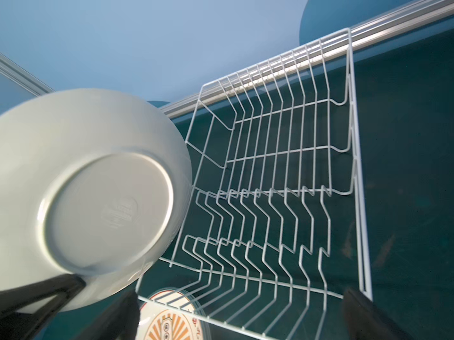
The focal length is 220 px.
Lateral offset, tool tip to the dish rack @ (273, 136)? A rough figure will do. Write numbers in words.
right: ninety-one millimetres

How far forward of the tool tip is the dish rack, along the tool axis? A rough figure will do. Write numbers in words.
four hundred twelve millimetres

